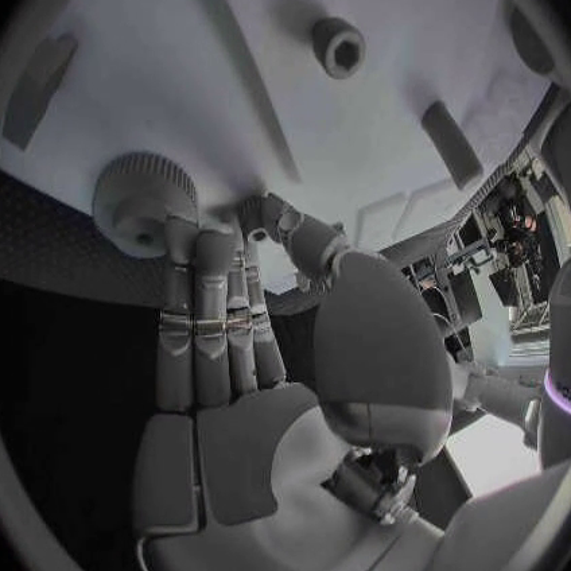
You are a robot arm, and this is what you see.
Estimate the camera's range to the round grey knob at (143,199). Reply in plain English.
From the lens, the round grey knob at (143,199) is about 2.4 inches away.

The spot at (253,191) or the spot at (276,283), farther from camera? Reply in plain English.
Of the two, the spot at (253,191) and the spot at (276,283), the farther is the spot at (276,283).

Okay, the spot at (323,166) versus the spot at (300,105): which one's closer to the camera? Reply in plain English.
When the spot at (323,166) and the spot at (300,105) are compared by distance to the camera, the closer is the spot at (300,105).

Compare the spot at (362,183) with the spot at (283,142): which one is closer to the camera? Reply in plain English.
The nearer to the camera, of the spot at (362,183) and the spot at (283,142), is the spot at (283,142).

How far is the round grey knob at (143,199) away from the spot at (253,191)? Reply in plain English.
In the real scene, the round grey knob at (143,199) and the spot at (253,191) are separated by 2.6 inches, point to point.

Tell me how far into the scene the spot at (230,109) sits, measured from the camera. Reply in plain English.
Measured from the camera, the spot at (230,109) is 2.4 inches away.

